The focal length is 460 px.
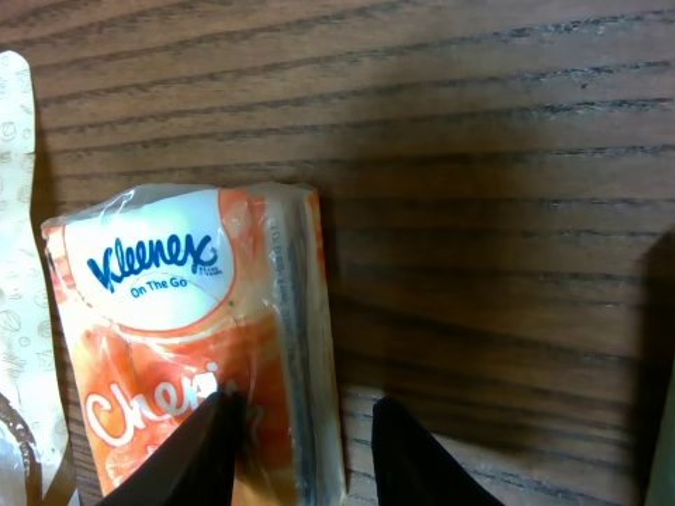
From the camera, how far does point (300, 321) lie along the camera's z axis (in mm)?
88

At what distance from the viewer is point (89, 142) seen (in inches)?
4.30

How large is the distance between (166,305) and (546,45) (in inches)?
3.35

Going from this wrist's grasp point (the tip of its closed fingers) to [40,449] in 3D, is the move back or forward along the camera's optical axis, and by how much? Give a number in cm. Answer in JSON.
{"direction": "forward", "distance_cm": 3.0}

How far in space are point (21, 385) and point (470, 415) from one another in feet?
0.382

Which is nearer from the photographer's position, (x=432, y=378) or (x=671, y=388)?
(x=671, y=388)

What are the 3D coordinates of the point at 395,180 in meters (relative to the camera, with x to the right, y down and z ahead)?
(0.012, -0.015, 0.093)

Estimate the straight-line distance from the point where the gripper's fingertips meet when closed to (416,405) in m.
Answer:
0.024

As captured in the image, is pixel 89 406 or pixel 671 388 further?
pixel 89 406

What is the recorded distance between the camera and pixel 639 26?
7.9 cm

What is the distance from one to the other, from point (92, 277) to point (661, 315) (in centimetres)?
11.0

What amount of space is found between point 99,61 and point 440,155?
0.083 meters

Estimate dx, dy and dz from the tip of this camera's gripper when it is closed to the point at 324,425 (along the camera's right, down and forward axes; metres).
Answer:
(0.003, 0.002, 0.003)

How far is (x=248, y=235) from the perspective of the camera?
0.082m

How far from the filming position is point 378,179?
0.094m

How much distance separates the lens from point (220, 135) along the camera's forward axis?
0.330 ft

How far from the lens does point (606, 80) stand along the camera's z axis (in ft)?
0.268

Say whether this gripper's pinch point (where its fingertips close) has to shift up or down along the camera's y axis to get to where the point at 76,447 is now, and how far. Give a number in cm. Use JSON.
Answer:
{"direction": "down", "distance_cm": 2.3}

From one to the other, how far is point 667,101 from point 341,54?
0.191 ft

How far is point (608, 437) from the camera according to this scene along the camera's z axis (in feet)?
0.303

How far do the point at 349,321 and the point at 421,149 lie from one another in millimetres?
39

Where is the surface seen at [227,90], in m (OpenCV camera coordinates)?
(-0.024, -0.036, 0.098)

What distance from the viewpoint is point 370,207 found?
9.5cm

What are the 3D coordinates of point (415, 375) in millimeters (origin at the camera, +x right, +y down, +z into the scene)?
(17, 26, 99)
